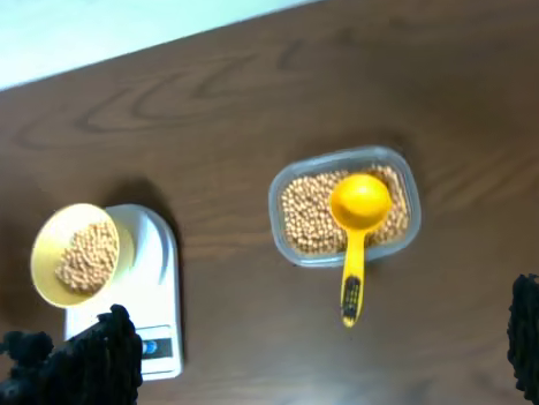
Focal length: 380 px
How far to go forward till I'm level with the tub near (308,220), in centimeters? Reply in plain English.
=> The approach-axis offset between the TCP and the tub near (308,220) is 30.6 centimeters.
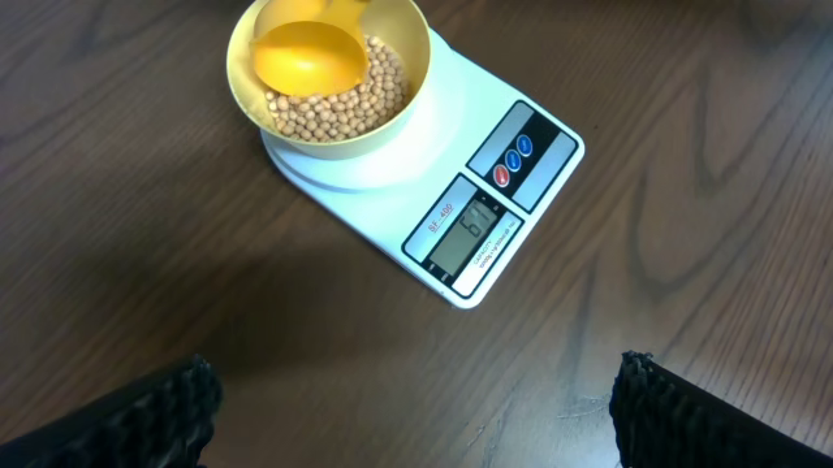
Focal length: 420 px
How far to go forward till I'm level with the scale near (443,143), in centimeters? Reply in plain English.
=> The approach-axis offset between the TCP and the scale near (443,143) is 21.4 centimeters.
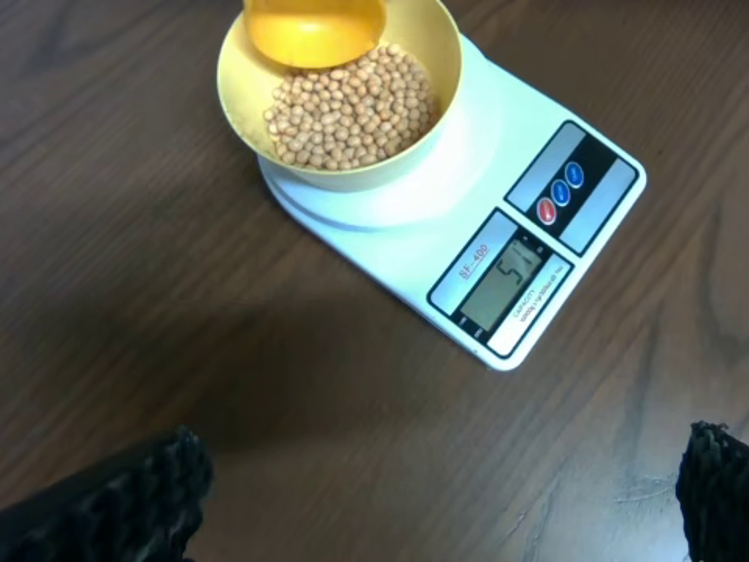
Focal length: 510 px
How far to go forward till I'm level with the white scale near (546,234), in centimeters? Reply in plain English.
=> The approach-axis offset between the TCP and the white scale near (546,234) is 19.8 centimeters.
